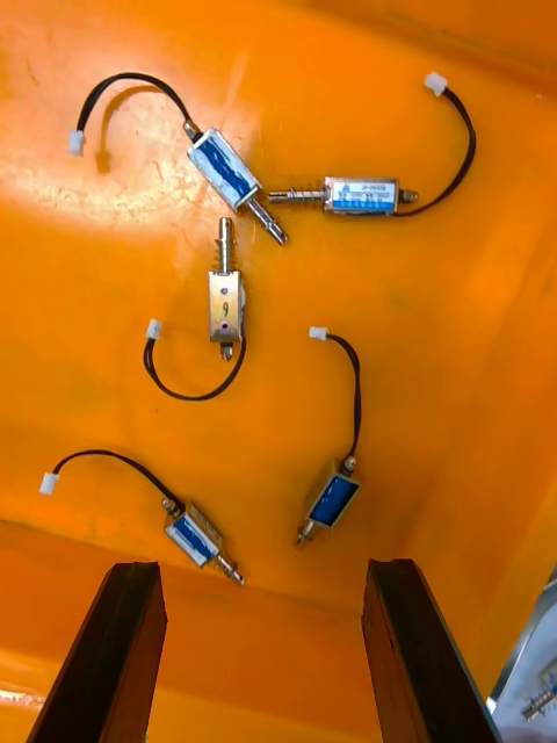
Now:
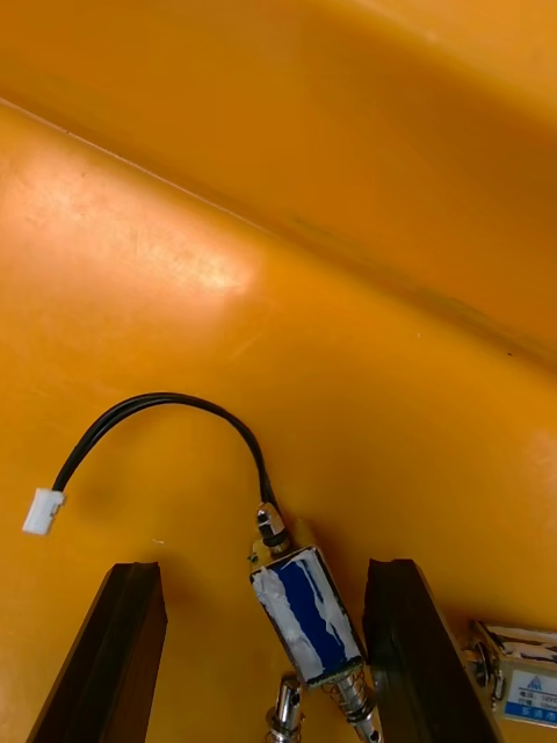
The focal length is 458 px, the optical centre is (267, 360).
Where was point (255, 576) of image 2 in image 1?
[190, 152]
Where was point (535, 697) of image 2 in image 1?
[347, 195]
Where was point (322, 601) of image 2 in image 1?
[229, 161]
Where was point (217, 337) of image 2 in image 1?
[154, 35]
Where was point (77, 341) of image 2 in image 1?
[78, 52]
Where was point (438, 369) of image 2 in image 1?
[284, 33]
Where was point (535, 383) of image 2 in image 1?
[344, 32]
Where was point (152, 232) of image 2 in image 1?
out of view
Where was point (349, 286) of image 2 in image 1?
out of view
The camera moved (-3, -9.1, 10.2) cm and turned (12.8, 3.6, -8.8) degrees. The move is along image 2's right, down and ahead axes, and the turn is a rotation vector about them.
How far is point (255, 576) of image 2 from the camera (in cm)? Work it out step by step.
Same point in image 1: (190, 152)
Lens distortion: small
With the camera's turn undone = (190, 152) rotated by (-12.8, -3.6, 8.8) degrees = (190, 253)
Shift in y = 253 - 576 = -323 px
Pixels from centre = 253 - 360 = -107 px
Depth = (focal length · move down - pixels from centre · move ahead) / shift = (458 · (-9.1) - (-107) · 10.2) / (-323) = (-4167.8 - (-1091.4)) / (-323) = -3076.4 / (-323) = 9.5 cm
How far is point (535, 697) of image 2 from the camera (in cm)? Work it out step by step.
Same point in image 1: (347, 195)
Lens distortion: small
With the camera's turn undone = (347, 195) rotated by (-12.8, -3.6, 8.8) degrees = (330, 315)
Shift in y = 315 - 697 = -382 px
Pixels from centre = 315 - 360 = -45 px
Depth = (focal length · move down - pixels from centre · move ahead) / shift = (458 · (-9.1) - (-45) · 10.2) / (-382) = (-4167.8 - (-459)) / (-382) = -3708.8 / (-382) = 9.7 cm
